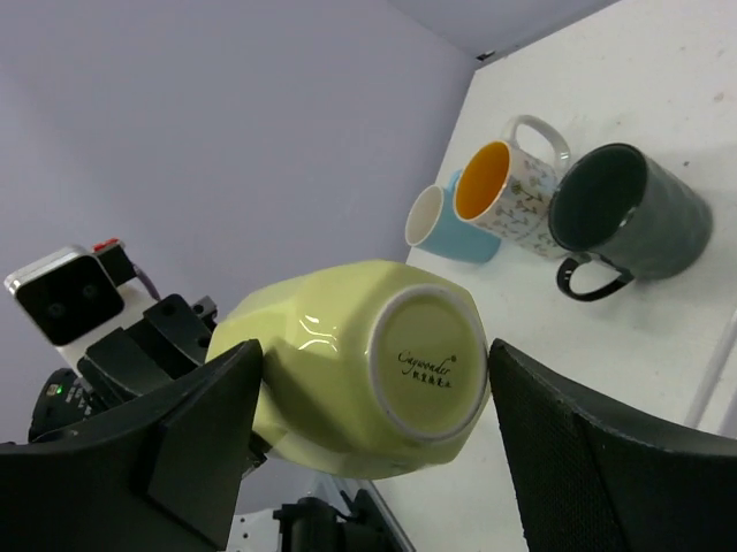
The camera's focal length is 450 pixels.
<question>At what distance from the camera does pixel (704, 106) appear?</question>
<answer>About 387 mm from the camera.</answer>
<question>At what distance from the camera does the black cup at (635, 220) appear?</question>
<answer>About 314 mm from the camera.</answer>
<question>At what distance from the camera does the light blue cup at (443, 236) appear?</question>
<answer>About 548 mm from the camera.</answer>
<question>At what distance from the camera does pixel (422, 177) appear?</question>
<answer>About 845 mm from the camera.</answer>
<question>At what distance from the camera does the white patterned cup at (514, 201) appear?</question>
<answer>About 417 mm from the camera.</answer>
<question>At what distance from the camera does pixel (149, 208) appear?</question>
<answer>About 691 mm from the camera.</answer>
